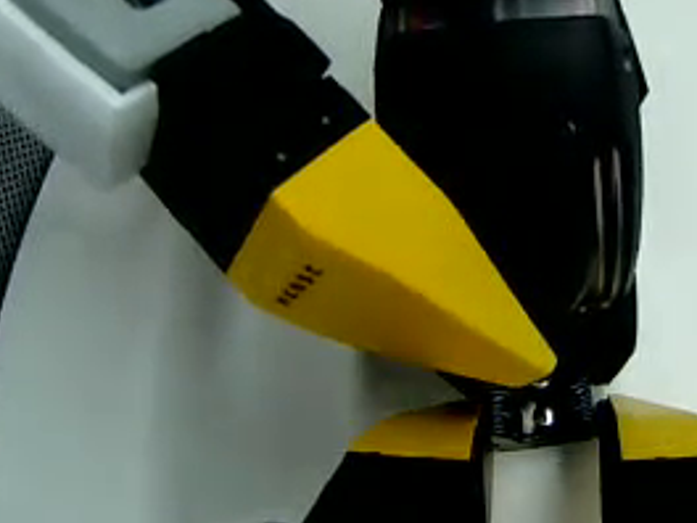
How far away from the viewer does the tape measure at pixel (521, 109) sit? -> 73 millimetres
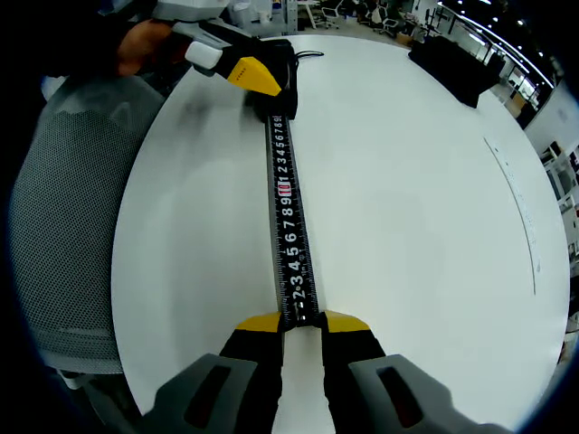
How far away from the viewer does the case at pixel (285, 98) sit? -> 166 millimetres
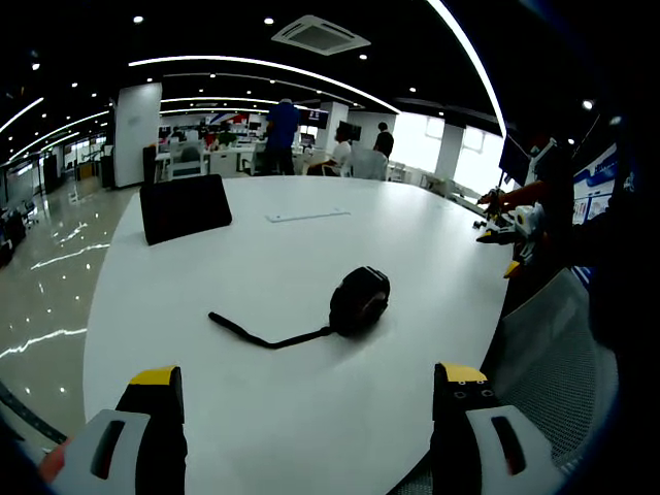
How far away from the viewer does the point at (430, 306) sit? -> 378 millimetres
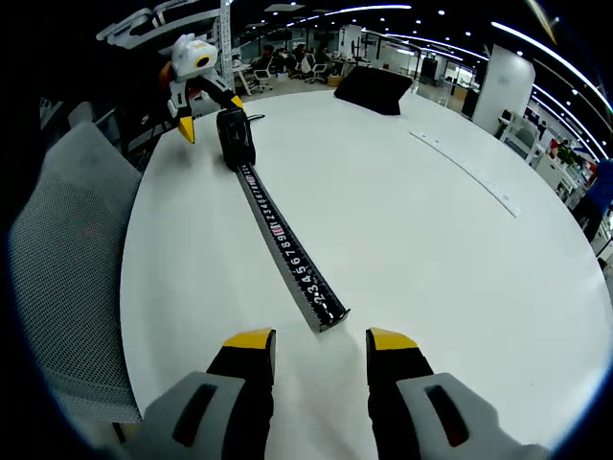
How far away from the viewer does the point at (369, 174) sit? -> 270 millimetres
